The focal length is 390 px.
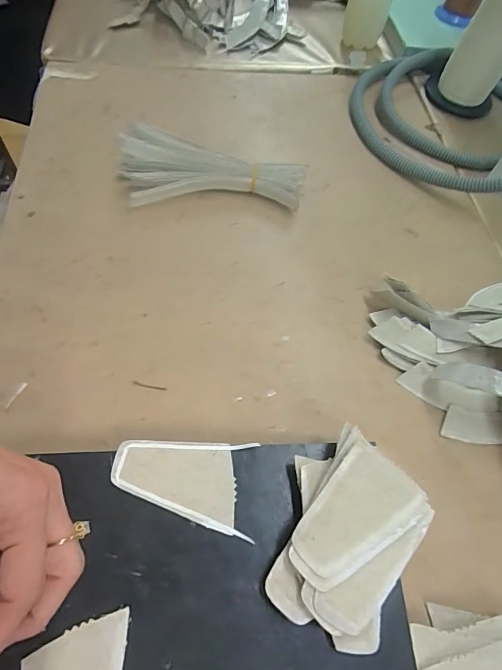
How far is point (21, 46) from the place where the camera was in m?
0.70

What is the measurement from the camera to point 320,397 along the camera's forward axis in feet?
1.10

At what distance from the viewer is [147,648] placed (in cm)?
22.7

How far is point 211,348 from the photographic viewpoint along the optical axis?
350mm

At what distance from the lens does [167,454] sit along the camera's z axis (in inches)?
10.97

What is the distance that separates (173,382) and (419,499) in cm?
20.3

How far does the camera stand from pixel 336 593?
22.6 centimetres

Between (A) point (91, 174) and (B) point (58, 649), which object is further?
(A) point (91, 174)

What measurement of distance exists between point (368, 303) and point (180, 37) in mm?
487

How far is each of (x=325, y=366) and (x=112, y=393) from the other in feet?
0.60

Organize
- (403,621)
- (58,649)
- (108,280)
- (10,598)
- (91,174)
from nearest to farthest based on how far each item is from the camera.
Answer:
(10,598)
(58,649)
(403,621)
(108,280)
(91,174)

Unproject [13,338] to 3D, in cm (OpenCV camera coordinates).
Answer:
(-20.5, 0.3, 33.6)

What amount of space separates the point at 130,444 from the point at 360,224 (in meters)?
0.33

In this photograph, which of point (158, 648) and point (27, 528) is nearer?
point (27, 528)

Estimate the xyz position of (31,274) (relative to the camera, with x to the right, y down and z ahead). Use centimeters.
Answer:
(-21.0, -5.7, 37.4)

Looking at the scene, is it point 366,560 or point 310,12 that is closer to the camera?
point 366,560

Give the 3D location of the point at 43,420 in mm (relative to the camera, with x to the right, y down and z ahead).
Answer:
(-160, 66, 302)

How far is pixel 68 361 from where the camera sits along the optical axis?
0.33 m

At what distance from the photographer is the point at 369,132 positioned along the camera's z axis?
50.6 centimetres

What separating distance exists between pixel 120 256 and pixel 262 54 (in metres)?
0.40

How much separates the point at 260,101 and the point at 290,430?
0.44 meters

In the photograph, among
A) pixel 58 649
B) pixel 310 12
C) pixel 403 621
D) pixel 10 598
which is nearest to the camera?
pixel 10 598

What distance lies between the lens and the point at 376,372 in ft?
1.15
